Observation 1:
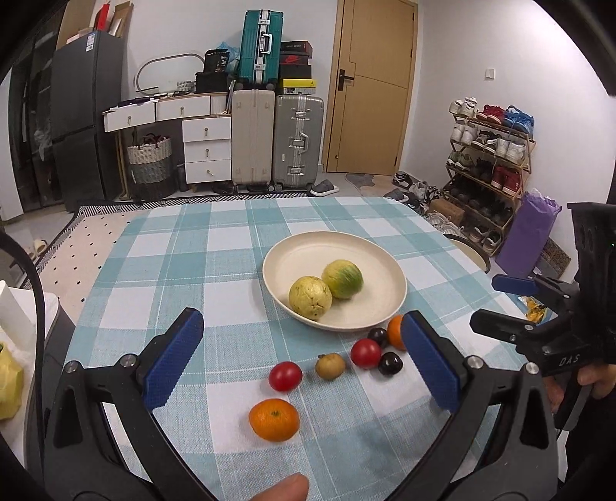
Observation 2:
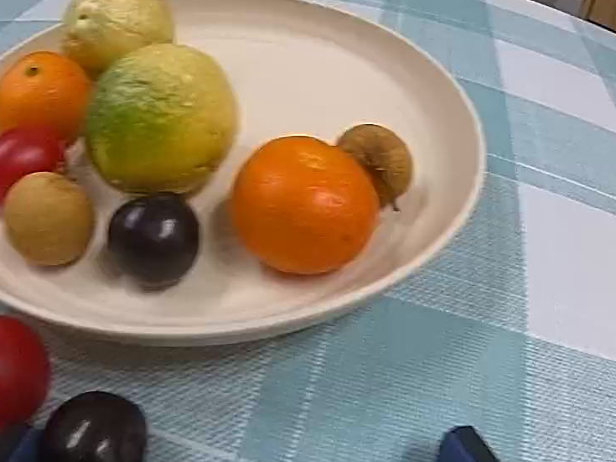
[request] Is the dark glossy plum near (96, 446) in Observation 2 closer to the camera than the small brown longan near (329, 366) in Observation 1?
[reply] Yep.
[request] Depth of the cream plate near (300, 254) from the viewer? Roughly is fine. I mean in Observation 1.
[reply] 41 cm.
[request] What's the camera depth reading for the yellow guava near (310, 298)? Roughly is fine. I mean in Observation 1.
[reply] 27 cm.
